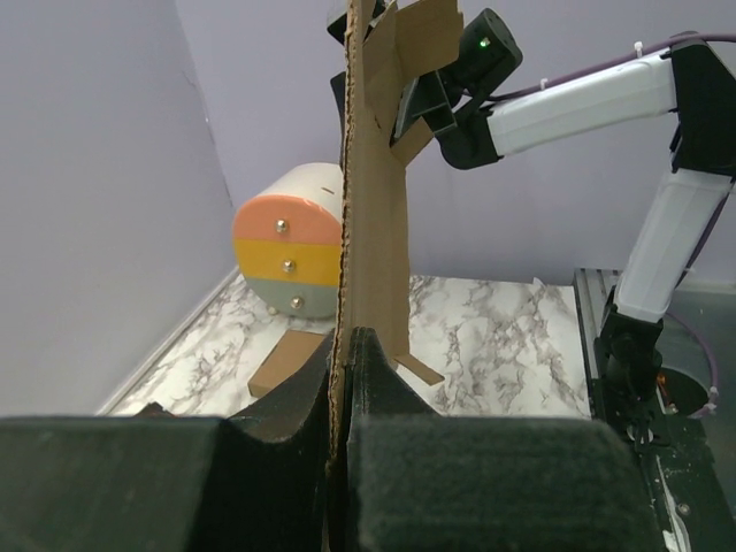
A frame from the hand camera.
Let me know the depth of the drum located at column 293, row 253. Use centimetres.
The depth of the drum located at column 293, row 253 is 75.5 centimetres.
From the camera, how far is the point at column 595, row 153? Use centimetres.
The point at column 595, row 153 has a depth from the camera of 77.3 centimetres.
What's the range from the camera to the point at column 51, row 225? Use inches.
The depth of the point at column 51, row 225 is 24.7 inches.
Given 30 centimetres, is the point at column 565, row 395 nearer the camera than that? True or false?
false
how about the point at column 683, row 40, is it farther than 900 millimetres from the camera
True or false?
false
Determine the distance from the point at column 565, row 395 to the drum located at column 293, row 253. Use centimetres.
Taking depth into account, the point at column 565, row 395 and the drum located at column 293, row 253 are 47.4 centimetres apart.
